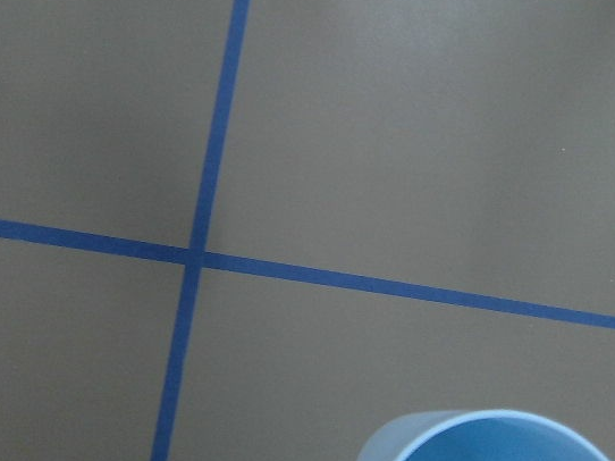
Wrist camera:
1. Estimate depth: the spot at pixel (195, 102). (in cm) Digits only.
33.5
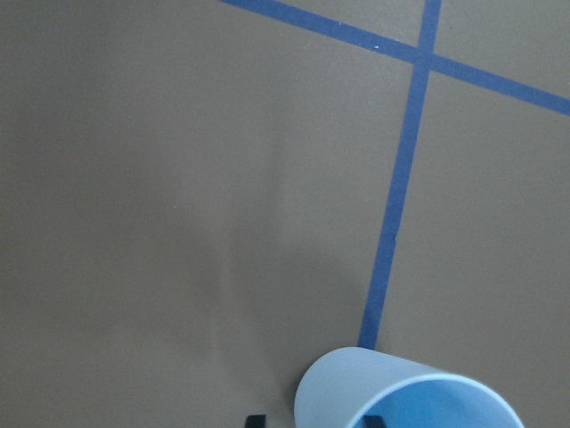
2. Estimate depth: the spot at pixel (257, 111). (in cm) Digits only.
21.6
